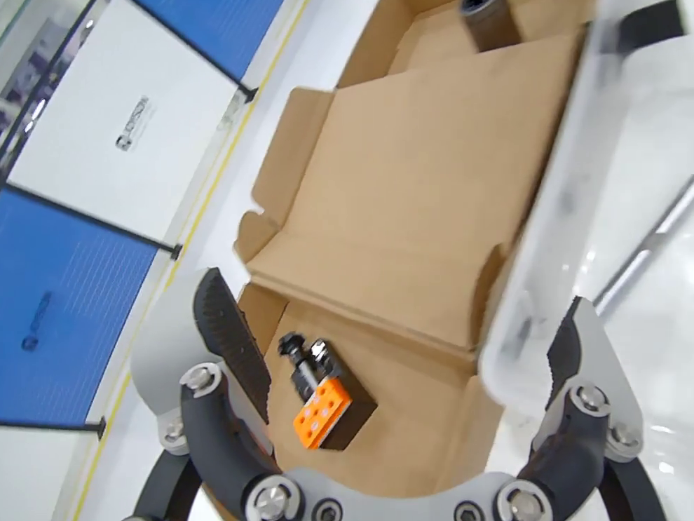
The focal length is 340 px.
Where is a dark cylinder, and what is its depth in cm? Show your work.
Pixel: (488, 18)
Opposite edges: (464, 23), (511, 8)
Size in the image = sqrt((511 - 464)**2 + (23 - 8)**2) = 49 px
Real size ~ 4.9 cm
Depth = focal length * real size / size in the image = 340 * 4.9 / 49 = 34.0 cm
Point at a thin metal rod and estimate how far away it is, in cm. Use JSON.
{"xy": [651, 240], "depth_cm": 23.2}
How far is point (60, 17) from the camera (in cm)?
189.0
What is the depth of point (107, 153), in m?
2.02
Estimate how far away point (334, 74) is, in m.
2.03
